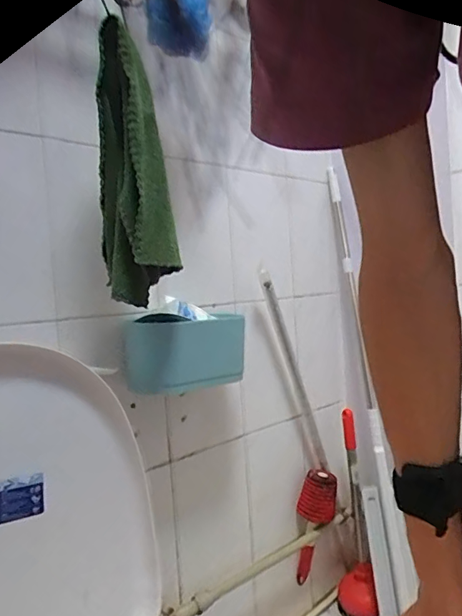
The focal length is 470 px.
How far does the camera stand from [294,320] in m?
1.224

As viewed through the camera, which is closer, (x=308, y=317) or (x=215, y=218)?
(x=215, y=218)

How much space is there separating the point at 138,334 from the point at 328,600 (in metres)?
0.974

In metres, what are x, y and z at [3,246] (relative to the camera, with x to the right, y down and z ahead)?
(-0.399, -0.108, 0.824)

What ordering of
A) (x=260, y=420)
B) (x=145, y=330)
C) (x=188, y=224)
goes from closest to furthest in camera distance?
(x=145, y=330) → (x=188, y=224) → (x=260, y=420)

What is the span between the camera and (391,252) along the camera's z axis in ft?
1.034

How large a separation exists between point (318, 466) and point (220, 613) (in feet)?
1.311

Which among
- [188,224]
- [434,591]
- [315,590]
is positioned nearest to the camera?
[434,591]

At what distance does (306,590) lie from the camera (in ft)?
3.984

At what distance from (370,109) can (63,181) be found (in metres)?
0.655

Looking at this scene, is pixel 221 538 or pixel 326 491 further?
pixel 326 491

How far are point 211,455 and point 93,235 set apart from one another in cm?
52.5

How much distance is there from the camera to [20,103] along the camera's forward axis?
0.737m

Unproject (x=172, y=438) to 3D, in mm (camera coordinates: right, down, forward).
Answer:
(-117, 263, 945)

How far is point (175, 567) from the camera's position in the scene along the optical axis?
94.2cm

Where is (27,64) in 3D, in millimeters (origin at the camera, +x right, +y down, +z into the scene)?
(-338, -404, 778)

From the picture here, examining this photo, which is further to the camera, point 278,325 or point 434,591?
point 278,325

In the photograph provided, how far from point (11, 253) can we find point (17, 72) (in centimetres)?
31.0

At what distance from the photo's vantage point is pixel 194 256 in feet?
3.215

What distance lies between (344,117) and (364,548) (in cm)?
122.8

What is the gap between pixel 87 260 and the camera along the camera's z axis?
870mm

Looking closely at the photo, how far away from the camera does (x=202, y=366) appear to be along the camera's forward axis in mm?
827

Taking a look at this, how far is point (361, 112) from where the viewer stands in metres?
0.291
